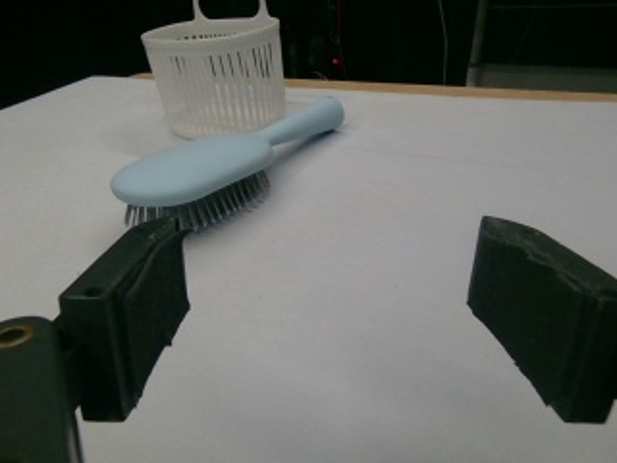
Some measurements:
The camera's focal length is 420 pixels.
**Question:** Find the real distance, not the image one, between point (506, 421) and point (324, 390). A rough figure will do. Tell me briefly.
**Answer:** It's about 7cm.

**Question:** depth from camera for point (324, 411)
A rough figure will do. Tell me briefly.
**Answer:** Approximately 16cm.

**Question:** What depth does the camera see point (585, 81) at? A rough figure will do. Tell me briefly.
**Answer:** Point (585, 81) sits about 144cm away.

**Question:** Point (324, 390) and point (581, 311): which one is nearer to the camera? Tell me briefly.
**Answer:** Looks like point (581, 311).

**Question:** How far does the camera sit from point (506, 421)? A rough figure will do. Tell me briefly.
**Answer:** 16cm.

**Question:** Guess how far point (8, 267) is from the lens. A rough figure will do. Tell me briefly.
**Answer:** Depth: 26cm.

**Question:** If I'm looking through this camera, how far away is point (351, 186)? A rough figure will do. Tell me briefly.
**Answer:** It's about 31cm away.

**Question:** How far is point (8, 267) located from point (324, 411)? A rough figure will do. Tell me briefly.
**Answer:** Straight line: 23cm.

